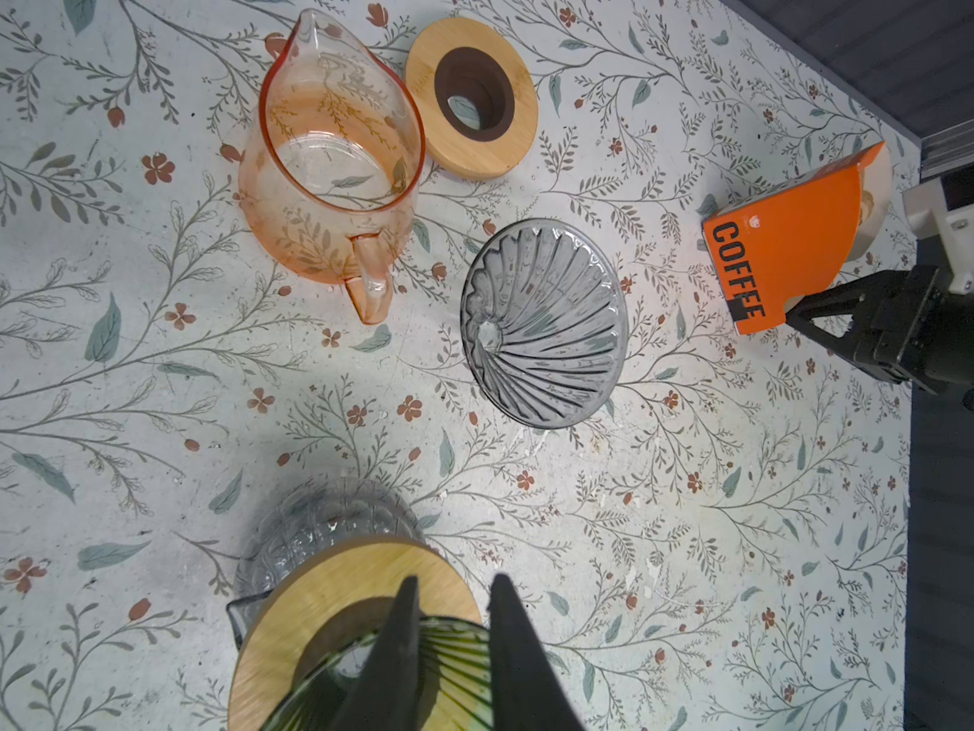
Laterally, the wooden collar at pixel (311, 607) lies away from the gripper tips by 0.053 metres to the left.
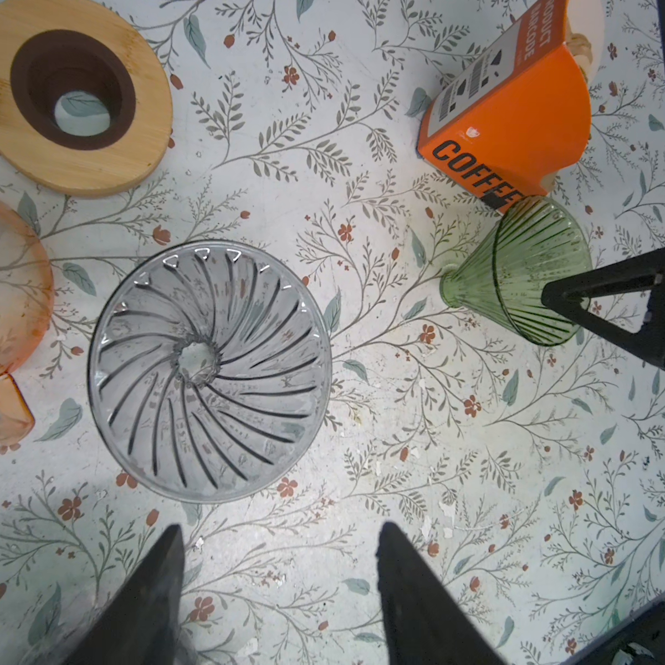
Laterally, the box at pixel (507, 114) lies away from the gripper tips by 0.161 metres to the right.
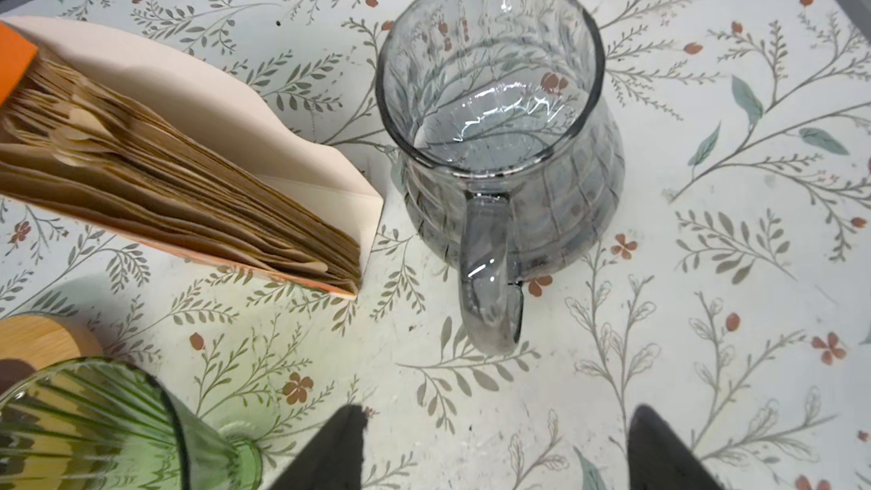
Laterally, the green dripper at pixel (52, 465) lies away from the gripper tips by 0.165 metres to the left.
